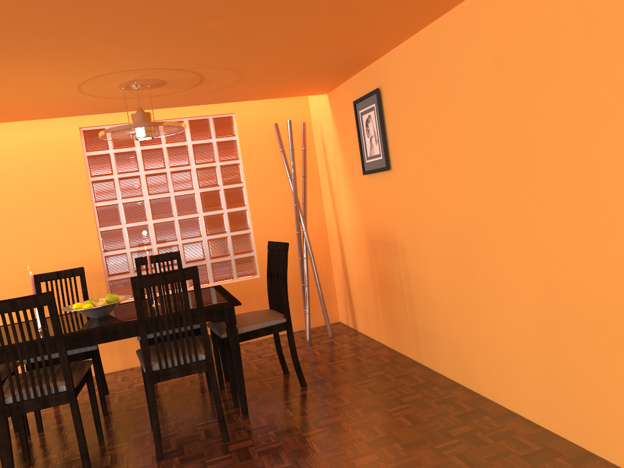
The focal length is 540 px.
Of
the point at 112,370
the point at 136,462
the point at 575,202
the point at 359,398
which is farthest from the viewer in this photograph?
the point at 112,370

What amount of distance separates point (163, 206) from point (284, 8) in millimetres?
2257

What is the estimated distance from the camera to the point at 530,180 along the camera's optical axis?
6.47 ft

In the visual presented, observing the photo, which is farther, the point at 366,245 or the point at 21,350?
the point at 366,245

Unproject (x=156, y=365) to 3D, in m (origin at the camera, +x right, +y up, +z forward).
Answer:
(-0.68, -0.57, 2.35)

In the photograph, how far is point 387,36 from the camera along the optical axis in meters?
2.53

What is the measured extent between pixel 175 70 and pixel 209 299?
114cm

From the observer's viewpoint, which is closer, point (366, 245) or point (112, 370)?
point (366, 245)

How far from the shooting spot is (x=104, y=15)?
178cm

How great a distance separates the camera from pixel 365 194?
343cm

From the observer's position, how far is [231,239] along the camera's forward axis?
13.3 feet

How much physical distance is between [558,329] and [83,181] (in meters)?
3.11

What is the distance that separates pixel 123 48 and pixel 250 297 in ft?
7.58

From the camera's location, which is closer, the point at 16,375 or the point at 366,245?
the point at 16,375

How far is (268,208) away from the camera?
162 inches

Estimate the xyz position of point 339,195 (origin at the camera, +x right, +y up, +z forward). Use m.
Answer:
(0.20, 0.27, 3.87)

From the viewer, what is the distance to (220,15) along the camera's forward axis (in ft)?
6.35

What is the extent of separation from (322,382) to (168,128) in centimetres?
159

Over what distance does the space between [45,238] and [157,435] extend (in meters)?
1.94

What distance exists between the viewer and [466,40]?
220 cm

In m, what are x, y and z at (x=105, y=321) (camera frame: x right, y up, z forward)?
(-0.99, -0.42, 2.59)

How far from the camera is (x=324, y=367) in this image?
325cm

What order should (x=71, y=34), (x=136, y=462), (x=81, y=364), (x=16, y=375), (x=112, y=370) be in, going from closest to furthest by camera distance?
(x=71, y=34)
(x=16, y=375)
(x=136, y=462)
(x=81, y=364)
(x=112, y=370)
